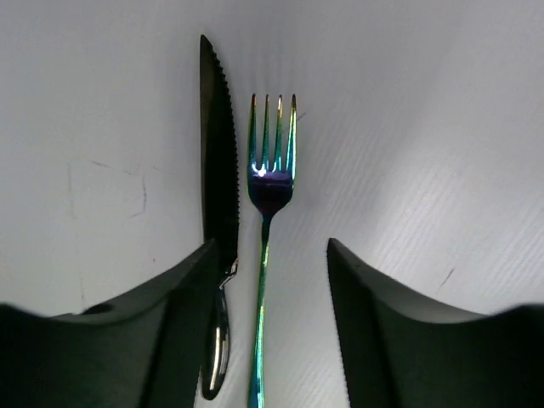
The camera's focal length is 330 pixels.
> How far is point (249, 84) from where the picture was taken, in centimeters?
14.8
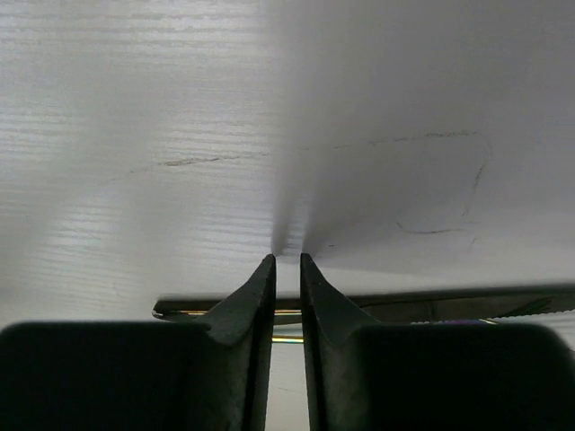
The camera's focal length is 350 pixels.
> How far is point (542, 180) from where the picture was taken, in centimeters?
11.3
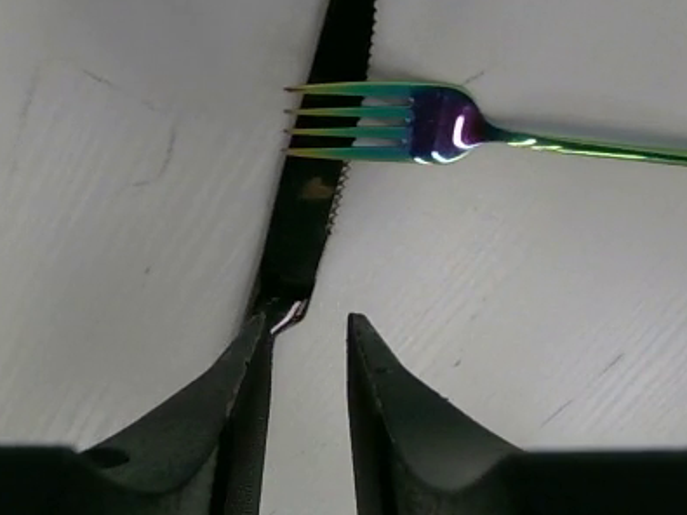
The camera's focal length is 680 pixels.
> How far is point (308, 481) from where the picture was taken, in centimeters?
25.2
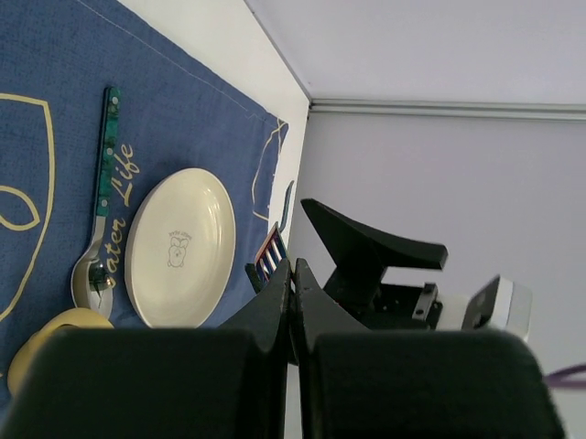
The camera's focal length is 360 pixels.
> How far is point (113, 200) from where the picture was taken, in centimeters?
33.1
